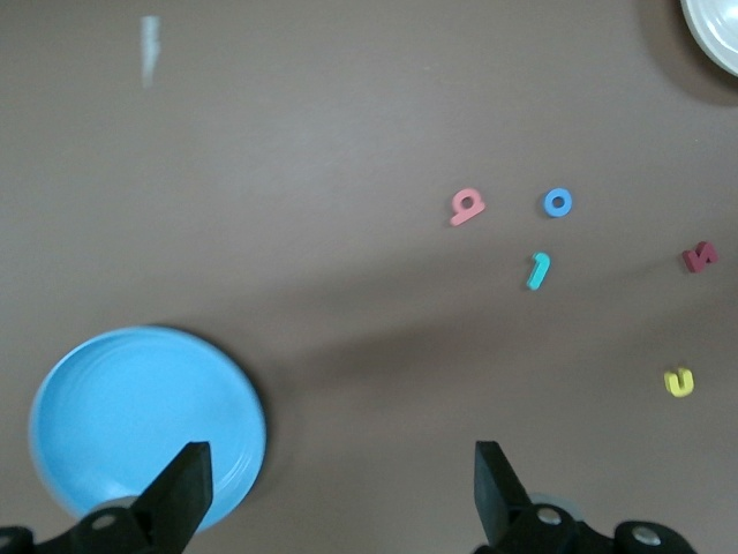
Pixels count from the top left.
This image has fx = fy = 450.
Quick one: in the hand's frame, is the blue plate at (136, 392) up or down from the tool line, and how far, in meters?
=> down: 0.058 meters
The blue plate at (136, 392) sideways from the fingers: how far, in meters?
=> left: 0.203 meters
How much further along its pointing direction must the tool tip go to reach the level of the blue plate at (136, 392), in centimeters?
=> around 23.1 centimeters
